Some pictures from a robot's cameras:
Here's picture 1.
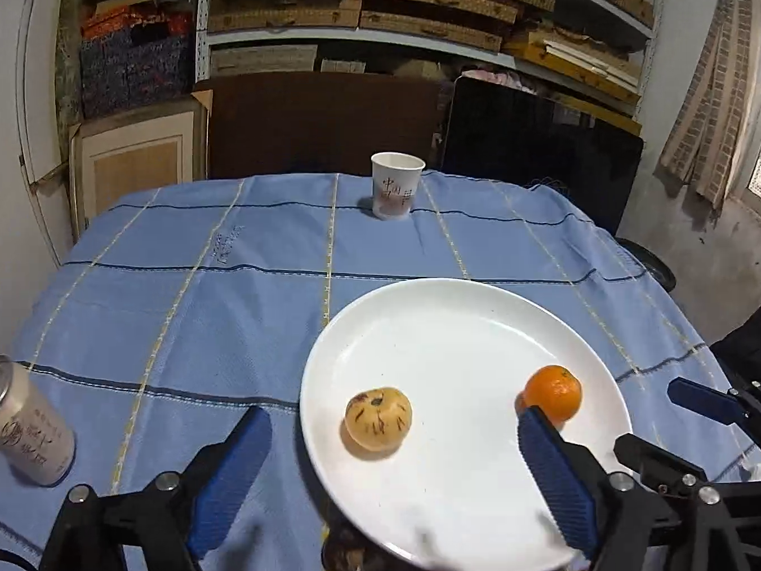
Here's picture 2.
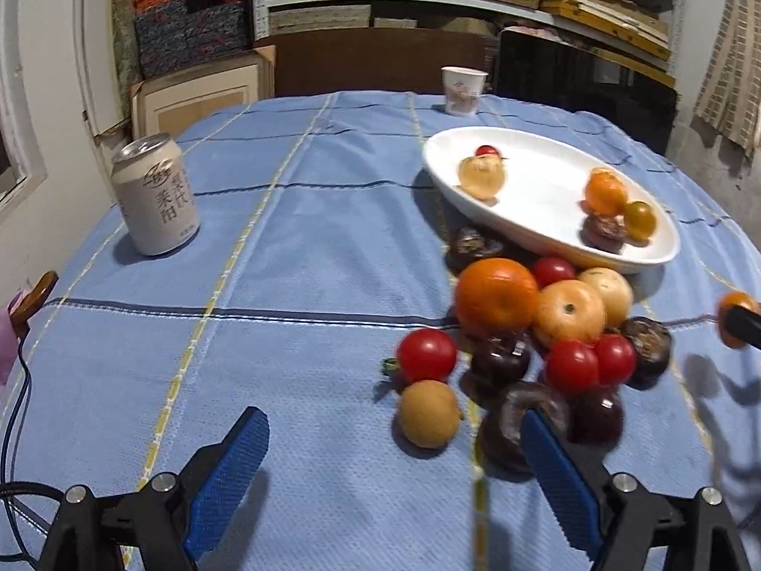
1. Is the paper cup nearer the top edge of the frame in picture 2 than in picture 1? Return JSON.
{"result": "yes"}
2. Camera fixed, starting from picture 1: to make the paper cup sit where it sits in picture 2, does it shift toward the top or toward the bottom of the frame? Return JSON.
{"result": "toward the top"}
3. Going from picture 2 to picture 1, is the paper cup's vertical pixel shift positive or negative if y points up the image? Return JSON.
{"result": "negative"}
